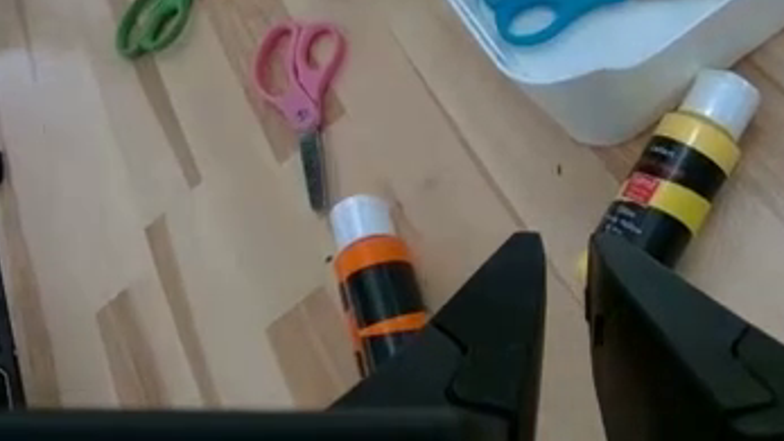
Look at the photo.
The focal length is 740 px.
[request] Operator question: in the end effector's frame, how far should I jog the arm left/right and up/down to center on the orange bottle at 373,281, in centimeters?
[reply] left: 6.3 centimeters and down: 10.8 centimeters
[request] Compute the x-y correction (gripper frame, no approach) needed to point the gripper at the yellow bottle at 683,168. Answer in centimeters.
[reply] right: 5.9 centimeters and down: 5.2 centimeters
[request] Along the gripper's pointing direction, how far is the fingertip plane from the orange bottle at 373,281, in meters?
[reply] approximately 0.170 meters
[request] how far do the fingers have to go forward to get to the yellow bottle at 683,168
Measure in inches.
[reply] approximately 6.3 inches
